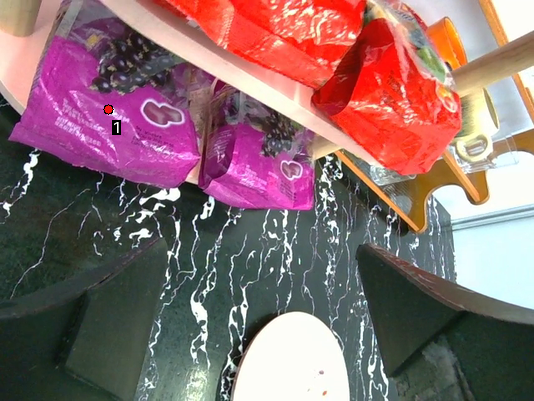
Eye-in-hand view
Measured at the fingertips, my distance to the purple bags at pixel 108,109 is 0.17 m.
